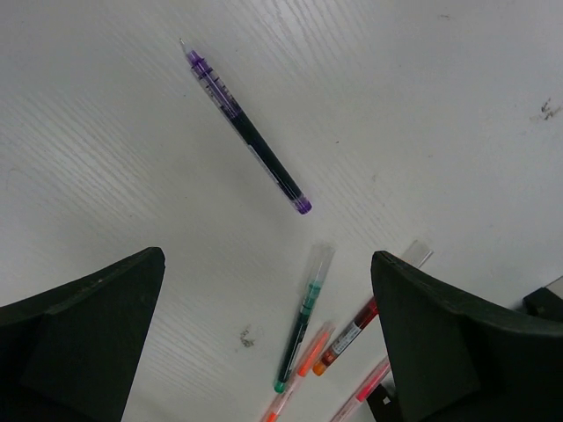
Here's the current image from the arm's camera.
Is a small rightward camera yaw a good way to centre the pink-red pen at pixel (382, 369)? Answer: yes
Copying the photo's arrangement of the purple-ended dark pen at pixel (208, 78) and the orange pen at pixel (321, 338) onto a shelf, which side would the purple-ended dark pen at pixel (208, 78) occupy, right or left? Answer: left
Someone named the side of the pink-red pen at pixel (382, 369) that the purple-ended dark pen at pixel (208, 78) is on and got it right. Which side did they name, left or right? Answer: left
Turn the image a quarter turn counterclockwise. Which of the purple-ended dark pen at pixel (208, 78) or the pink-red pen at pixel (382, 369) would then be further left? Answer: the purple-ended dark pen
At a constant speed, which of the purple-ended dark pen at pixel (208, 78) or the orange pen at pixel (321, 338) would the camera reach later if heading straight for it? Answer: the orange pen
